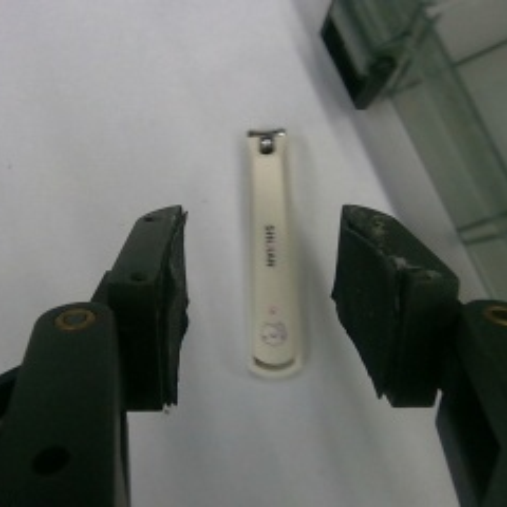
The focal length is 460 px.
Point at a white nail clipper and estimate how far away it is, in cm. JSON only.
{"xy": [275, 330], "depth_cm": 12.8}
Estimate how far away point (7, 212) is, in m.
0.149
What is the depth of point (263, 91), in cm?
14.3
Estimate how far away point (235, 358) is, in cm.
13.8
